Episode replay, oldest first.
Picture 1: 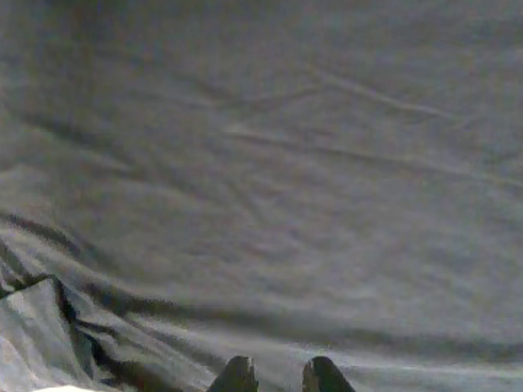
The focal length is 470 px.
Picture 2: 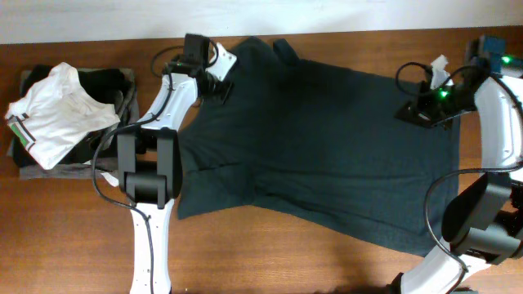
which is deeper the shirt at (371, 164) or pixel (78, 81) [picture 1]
Pixel (78, 81).
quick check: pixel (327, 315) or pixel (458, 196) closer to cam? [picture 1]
Pixel (458, 196).
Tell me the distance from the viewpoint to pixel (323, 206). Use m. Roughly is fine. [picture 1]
0.27 metres.
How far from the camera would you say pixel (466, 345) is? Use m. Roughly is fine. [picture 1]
0.24 metres.
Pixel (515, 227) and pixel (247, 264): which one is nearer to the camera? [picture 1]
Pixel (515, 227).
